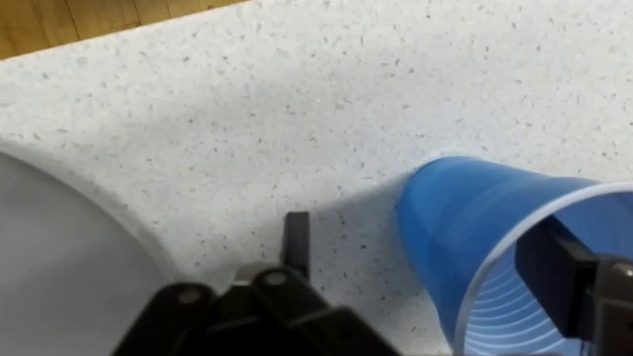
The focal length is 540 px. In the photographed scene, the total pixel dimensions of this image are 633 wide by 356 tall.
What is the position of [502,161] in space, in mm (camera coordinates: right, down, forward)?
(93, -8, 270)

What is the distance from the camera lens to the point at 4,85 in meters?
0.23

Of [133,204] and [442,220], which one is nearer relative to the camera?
[442,220]

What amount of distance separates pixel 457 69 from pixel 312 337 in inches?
7.52

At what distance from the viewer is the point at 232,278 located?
26.6 cm

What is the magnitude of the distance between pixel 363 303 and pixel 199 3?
882mm

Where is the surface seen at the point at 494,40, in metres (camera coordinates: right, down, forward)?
(0.083, -0.064, 0.252)

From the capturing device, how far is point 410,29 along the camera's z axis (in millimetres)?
244

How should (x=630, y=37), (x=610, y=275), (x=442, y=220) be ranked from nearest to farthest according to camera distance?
(x=610, y=275)
(x=442, y=220)
(x=630, y=37)

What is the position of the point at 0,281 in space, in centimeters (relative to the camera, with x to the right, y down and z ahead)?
(-14.4, 4.7, 24.5)

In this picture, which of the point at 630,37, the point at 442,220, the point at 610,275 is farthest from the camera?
the point at 630,37

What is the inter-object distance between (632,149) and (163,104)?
235 millimetres

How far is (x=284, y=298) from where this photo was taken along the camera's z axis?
0.11 m

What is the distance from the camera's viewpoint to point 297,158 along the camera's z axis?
0.832 feet

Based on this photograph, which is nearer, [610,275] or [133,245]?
[610,275]

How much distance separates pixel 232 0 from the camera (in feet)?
3.40

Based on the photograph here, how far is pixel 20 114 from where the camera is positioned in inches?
9.05

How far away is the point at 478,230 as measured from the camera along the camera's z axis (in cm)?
17.1

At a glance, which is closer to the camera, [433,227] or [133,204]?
[433,227]

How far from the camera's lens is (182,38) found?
23.1 centimetres

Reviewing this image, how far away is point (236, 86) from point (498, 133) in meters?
0.13

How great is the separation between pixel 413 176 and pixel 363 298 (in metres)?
0.07

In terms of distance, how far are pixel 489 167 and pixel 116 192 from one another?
0.17 m
